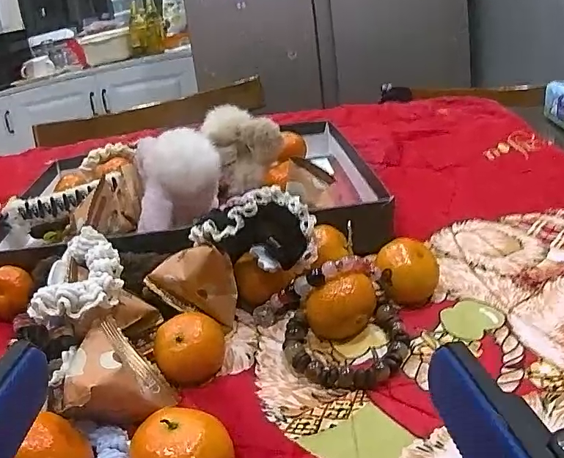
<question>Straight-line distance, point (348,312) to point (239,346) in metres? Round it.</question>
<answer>Around 0.06 m.</answer>
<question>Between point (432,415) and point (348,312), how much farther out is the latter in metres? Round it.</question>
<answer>Around 0.04 m.</answer>
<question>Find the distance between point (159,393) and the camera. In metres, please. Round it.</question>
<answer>Around 0.20 m.</answer>
